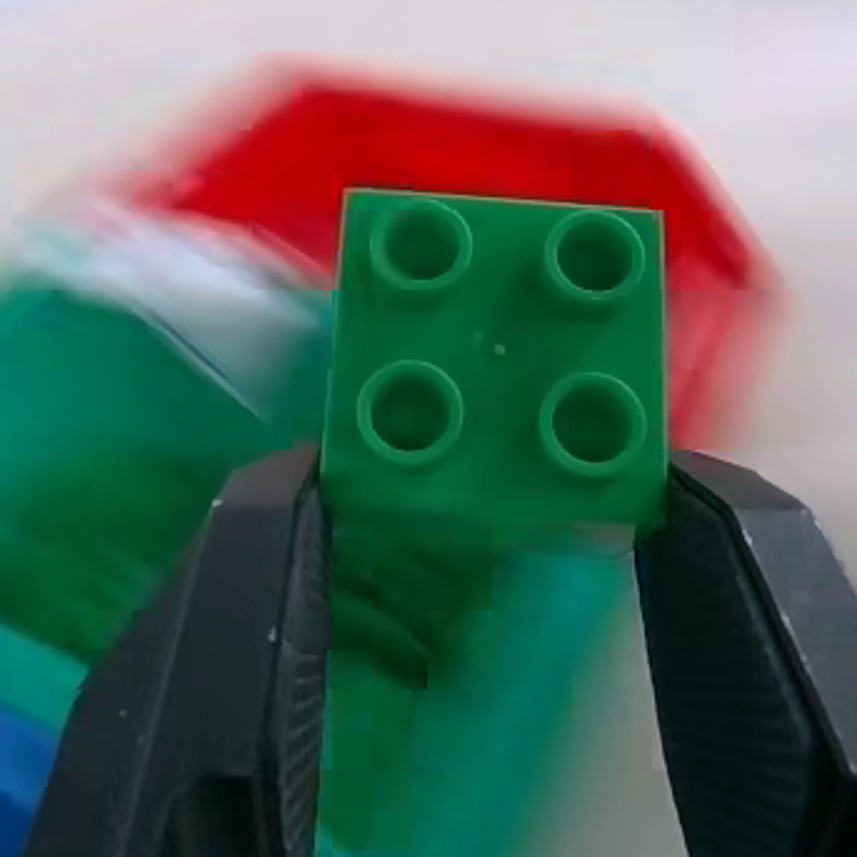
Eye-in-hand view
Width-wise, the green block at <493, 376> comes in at 3 cm.
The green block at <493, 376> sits 9 cm from the camera.
